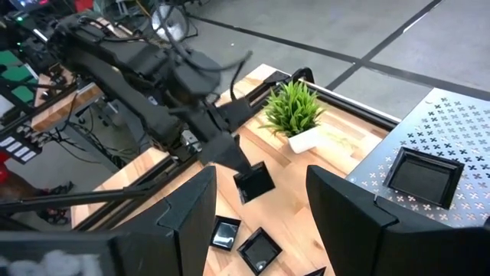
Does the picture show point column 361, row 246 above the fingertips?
No.
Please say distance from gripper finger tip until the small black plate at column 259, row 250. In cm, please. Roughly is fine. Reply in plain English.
The Euclidean distance from the gripper fingertips to the small black plate at column 259, row 250 is 39 centimetres.
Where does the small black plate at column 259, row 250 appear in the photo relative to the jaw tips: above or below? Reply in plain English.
In the photo, the small black plate at column 259, row 250 is below the jaw tips.
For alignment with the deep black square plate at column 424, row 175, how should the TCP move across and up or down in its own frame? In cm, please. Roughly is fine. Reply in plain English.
The in-plane displacement from the gripper axis to the deep black square plate at column 424, row 175 amounts to 19 centimetres right and 8 centimetres down.
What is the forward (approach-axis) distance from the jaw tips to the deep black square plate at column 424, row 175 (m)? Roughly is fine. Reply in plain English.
To be level with the deep black square plate at column 424, row 175, the gripper must still advance 0.15 metres.
